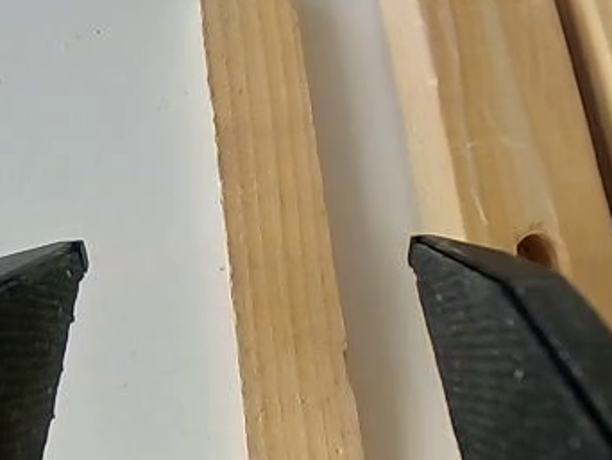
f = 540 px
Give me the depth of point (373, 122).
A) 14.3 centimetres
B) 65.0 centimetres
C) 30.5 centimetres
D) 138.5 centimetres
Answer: A)
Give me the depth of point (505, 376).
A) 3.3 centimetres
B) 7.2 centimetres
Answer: B)
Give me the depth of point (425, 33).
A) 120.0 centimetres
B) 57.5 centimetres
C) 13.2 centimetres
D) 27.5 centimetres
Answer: C)
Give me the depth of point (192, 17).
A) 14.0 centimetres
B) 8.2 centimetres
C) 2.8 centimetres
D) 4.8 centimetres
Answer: A)
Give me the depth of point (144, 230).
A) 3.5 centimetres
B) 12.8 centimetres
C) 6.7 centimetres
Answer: B)
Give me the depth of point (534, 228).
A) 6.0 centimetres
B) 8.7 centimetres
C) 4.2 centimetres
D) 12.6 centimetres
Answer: D)
